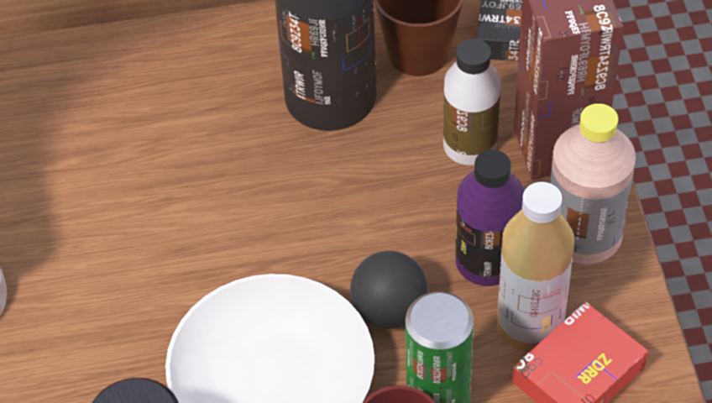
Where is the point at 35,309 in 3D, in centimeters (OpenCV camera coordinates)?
(-28.1, 9.5, 152.2)

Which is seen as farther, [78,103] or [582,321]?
[78,103]

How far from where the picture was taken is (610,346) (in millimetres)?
1449

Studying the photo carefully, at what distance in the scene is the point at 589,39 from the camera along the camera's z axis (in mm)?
1442

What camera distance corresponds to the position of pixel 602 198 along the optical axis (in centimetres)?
145.3

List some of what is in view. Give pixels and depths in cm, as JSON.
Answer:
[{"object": "bottle", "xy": [535, 269], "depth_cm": 137.8}, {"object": "can", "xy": [440, 347], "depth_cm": 133.4}]

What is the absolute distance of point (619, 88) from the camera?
8.009ft

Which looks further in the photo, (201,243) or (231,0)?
(231,0)

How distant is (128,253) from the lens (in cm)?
155.4

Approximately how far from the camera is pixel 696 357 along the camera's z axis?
218.1 cm

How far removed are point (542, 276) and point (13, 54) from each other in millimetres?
611

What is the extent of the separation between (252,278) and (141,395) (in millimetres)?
183

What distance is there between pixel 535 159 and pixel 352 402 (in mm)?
295

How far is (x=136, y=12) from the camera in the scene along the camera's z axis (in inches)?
76.78

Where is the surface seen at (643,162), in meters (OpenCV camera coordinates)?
(0.392, -0.053, 2.364)

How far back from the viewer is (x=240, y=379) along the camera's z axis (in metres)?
1.469

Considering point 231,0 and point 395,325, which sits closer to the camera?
point 395,325

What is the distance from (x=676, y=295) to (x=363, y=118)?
29.61 inches
